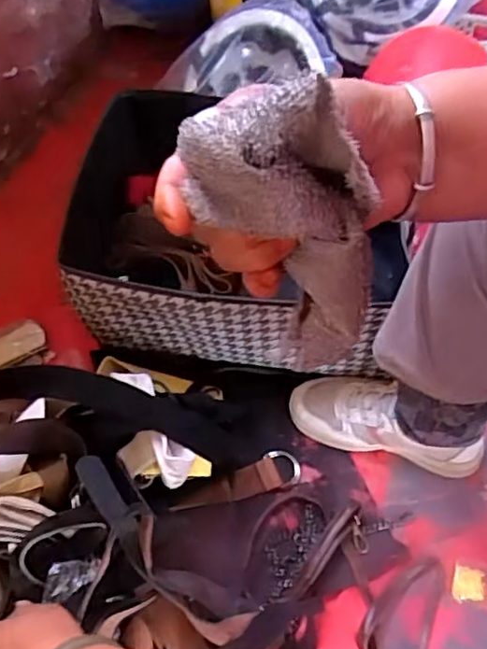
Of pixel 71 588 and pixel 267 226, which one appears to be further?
pixel 71 588

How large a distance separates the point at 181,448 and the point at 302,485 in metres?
0.185

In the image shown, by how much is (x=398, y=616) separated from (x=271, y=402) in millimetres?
303

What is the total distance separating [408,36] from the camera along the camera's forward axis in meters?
0.938

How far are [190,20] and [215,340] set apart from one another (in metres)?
0.627

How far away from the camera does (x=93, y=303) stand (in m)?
0.730

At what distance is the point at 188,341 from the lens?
76.7 centimetres

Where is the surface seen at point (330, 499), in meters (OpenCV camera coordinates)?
(0.107, 0.218, 0.740)

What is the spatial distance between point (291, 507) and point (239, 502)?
6.4 centimetres

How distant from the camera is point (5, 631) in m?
0.431

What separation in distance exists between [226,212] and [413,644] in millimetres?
601

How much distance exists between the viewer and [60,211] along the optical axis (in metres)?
1.076

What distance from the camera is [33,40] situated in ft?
3.172

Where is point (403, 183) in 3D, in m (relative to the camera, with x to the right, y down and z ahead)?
(0.075, -0.065, 0.295)

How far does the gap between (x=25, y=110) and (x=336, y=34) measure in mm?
503

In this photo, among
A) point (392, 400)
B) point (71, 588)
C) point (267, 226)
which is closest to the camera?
point (267, 226)

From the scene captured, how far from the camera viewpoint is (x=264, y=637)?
1.965 ft

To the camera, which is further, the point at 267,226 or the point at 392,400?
the point at 392,400

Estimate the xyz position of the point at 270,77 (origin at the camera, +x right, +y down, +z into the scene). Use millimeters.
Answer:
(40, -362, 946)

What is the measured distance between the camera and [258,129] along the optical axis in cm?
21.2

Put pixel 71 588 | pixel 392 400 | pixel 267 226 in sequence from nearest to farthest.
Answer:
pixel 267 226 → pixel 71 588 → pixel 392 400

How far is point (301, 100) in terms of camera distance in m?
0.210
